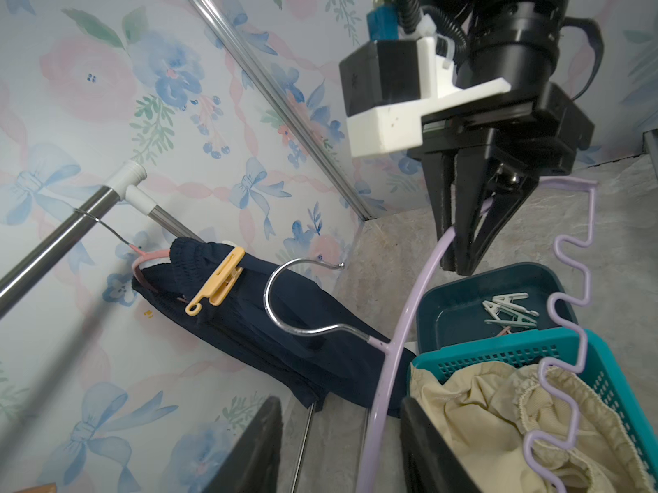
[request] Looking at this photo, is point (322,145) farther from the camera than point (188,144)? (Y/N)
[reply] Y.
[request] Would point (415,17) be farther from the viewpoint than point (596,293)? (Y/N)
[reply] N.
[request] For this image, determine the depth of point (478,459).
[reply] About 0.297 m from the camera.
